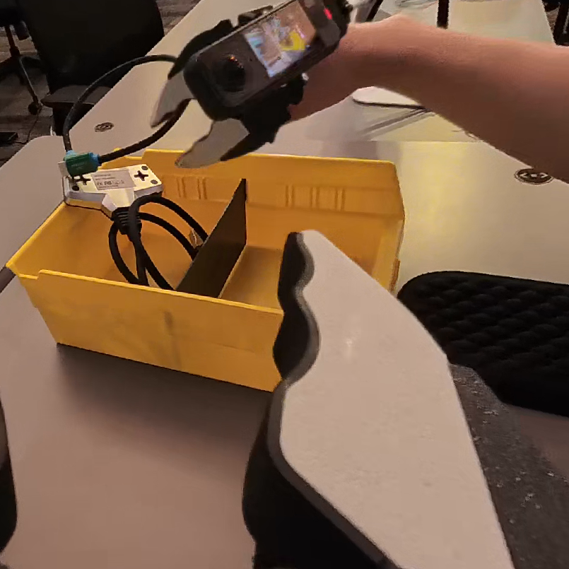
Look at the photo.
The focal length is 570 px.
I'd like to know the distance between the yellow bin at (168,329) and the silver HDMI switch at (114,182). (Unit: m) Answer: 0.178 m
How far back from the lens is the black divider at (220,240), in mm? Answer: 526 mm
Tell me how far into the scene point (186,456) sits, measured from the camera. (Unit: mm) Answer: 421 mm
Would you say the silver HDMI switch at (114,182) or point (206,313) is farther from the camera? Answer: the silver HDMI switch at (114,182)
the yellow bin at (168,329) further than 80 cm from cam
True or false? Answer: false
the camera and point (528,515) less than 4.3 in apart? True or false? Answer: true
